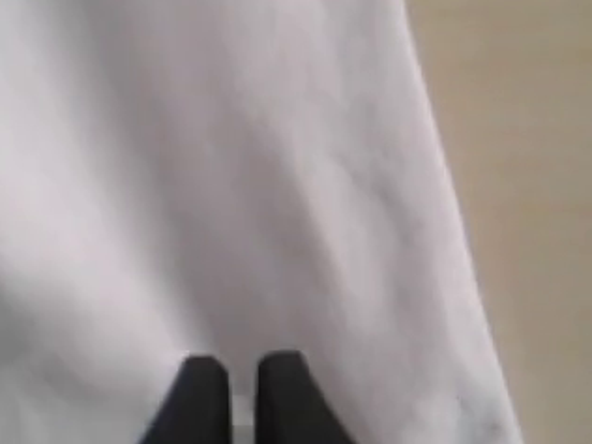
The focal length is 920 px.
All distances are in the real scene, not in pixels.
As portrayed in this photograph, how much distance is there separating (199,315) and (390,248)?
33 mm

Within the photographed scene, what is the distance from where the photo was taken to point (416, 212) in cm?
14.6

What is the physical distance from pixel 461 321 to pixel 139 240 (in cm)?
5.4

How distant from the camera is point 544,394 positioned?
0.16m

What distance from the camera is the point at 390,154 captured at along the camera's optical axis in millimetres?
142

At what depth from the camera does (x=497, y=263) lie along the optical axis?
0.495 feet

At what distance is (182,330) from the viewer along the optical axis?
15.2 cm

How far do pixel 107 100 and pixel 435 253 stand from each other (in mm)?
57

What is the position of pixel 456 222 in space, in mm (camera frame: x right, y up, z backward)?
(25, 0, -147)

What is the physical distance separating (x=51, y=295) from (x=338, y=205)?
0.157ft

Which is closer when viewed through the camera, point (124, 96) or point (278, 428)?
point (278, 428)

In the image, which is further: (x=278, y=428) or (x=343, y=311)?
(x=343, y=311)

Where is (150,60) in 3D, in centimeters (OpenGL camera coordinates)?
(-2.1, 2.4, -13.4)

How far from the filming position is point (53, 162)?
0.14 m

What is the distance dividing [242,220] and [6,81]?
41mm

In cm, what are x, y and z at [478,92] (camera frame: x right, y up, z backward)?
(2.7, 1.9, -13.9)

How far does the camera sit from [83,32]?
13.2 cm

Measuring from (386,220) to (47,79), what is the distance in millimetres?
56

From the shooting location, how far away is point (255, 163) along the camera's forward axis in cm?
14.1

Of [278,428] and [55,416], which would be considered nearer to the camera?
[278,428]

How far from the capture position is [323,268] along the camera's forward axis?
0.15 m
